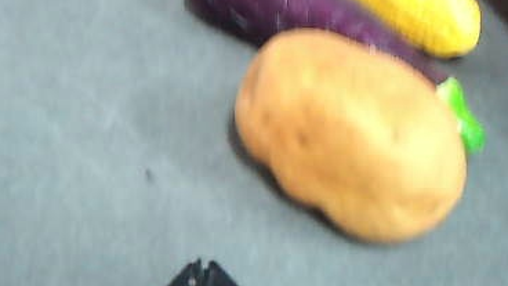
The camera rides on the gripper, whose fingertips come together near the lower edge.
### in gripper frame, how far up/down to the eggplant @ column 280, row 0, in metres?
0.036 metres up

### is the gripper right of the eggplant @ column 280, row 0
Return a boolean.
false

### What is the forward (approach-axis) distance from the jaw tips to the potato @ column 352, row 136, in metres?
0.084 metres

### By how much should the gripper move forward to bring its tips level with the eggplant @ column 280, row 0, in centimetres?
19.4 centimetres

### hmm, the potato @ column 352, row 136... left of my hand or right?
right

